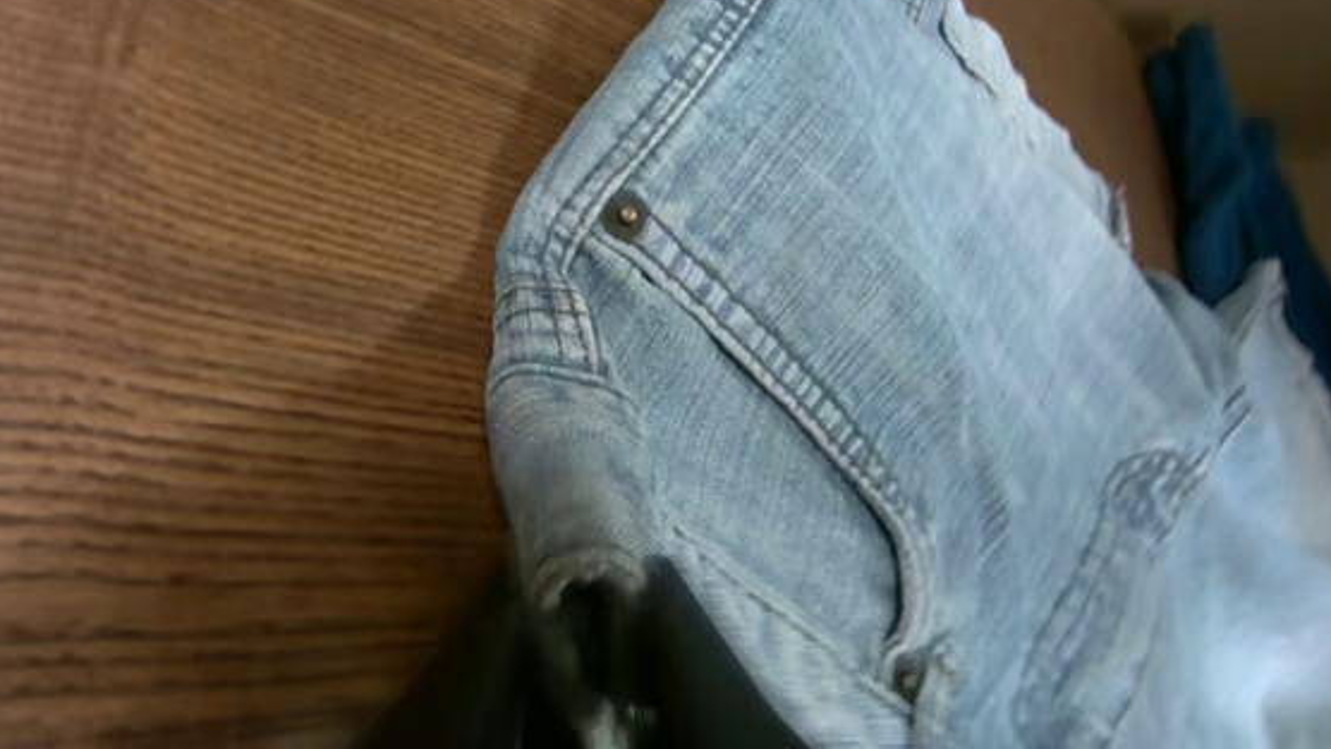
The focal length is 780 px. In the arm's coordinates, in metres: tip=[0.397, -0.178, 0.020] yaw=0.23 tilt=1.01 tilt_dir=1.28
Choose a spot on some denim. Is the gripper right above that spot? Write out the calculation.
Denim: pixel (860, 393)
Going straight down, the gripper lands at: (446, 597)
Gap right in the image ≈ 0.095 m
Gap up in the image ≈ 0.047 m
Image right, in the arm's axes = (cos(yaw), sin(yaw)) = (cos(0.23), sin(0.23)) = (0.974, 0.228)
Image up, in the arm's axes = (-sin(yaw), cos(yaw)) = (-0.228, 0.974)
Move = gap right · image right + gap up · image up = 0.095 · (0.974, 0.228) + 0.047 · (-0.228, 0.974) = (0.082, 0.067) m
New position = tip + move = (0.397, -0.178) + (0.082, 0.067) = (0.479, -0.111) m
Distance to move = √(0.082² + 0.067²) = 0.106 m
Lined up (within 0.02 m)? 0.106 ≥ 0.02, so no
